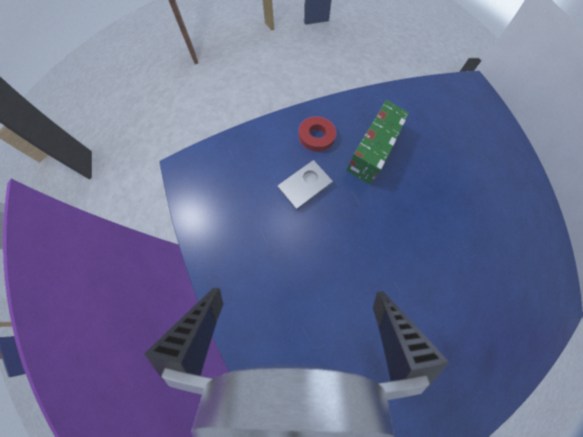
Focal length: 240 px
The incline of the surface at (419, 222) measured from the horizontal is 0°.
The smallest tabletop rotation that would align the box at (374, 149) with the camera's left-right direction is 57°.
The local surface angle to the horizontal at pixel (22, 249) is 90°.
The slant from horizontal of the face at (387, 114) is 0°.
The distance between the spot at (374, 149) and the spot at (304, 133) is 5.2 inches.
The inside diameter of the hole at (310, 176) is 1.0 inches.
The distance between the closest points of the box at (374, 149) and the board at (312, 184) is 1.6 inches.
